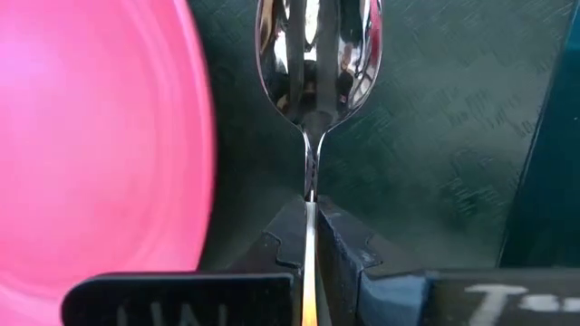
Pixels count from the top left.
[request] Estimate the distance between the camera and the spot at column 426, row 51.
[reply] 118 millimeters.
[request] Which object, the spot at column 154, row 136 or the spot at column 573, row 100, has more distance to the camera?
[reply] The spot at column 154, row 136.
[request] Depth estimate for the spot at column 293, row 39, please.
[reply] 92 millimeters.
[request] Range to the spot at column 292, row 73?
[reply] 96 millimeters.
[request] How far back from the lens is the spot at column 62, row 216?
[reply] 162 millimeters.
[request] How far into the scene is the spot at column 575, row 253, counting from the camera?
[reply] 110 millimeters.
